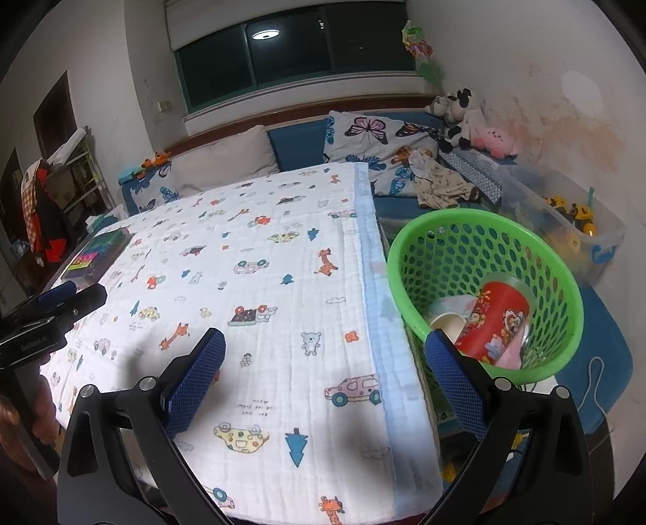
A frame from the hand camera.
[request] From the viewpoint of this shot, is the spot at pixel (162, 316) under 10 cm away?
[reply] nope
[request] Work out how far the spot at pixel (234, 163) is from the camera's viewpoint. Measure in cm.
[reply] 115.7 cm, roughly.
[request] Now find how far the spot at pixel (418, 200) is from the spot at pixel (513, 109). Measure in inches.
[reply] It comes to 26.3 in.
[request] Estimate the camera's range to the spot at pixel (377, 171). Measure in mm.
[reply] The camera is 1099 mm from the spot at pixel (377, 171).
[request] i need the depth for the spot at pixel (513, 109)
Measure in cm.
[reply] 70.5 cm from the camera.
